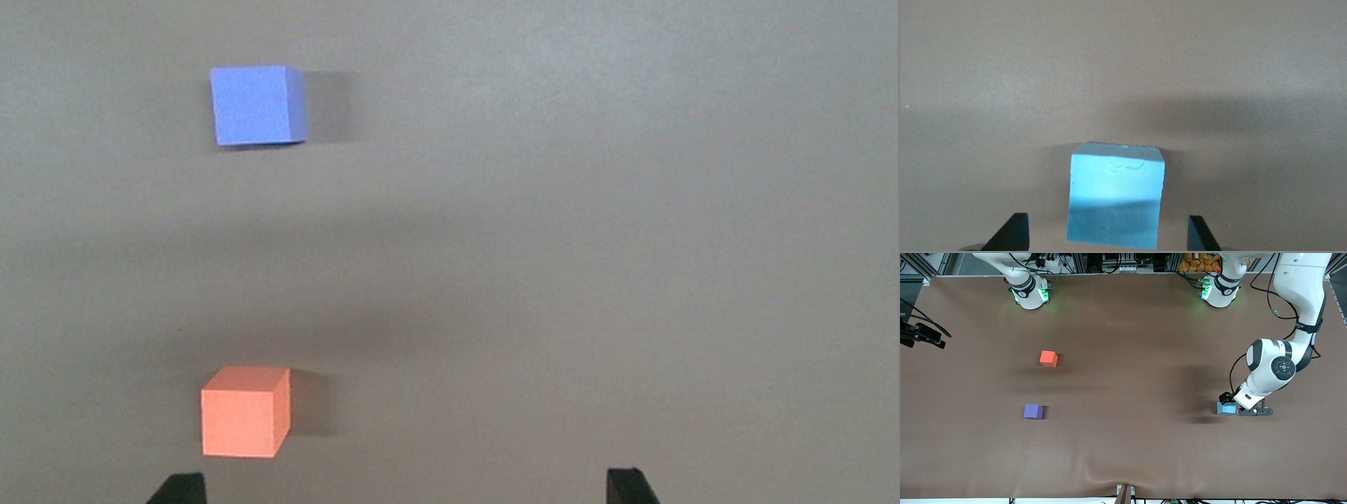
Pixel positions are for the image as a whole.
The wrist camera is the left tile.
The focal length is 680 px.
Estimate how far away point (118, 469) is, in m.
0.647
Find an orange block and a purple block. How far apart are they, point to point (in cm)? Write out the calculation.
Orange block: pixel (246, 412), depth ≈ 57.3 cm
Purple block: pixel (260, 103), depth ≈ 53.0 cm
Difference in the image plane ≈ 25.4 cm
Depth difference = 57.3 - 53.0 = 4.3 cm
Straight-line distance = sqrt(difference in the image plane^2 + depth difference^2) = sqrt(25.4^2 + 4.3^2) = 25.8 cm
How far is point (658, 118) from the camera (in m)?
0.583
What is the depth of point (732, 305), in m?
0.610
